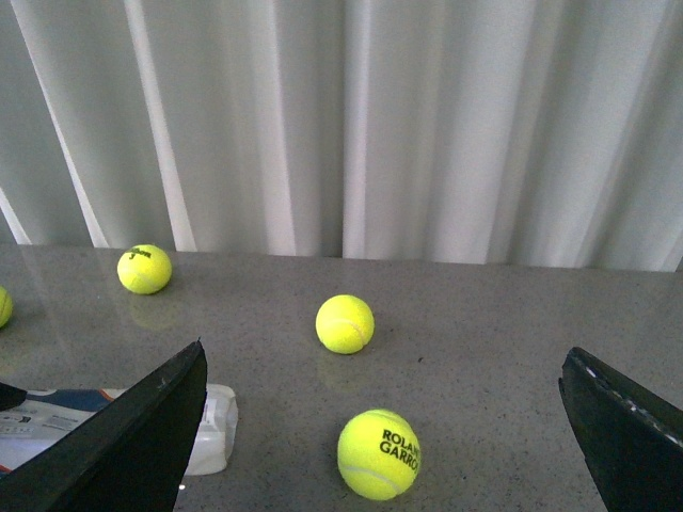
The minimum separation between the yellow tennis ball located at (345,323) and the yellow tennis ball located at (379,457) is 0.129 m.
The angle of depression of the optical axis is 29 degrees.
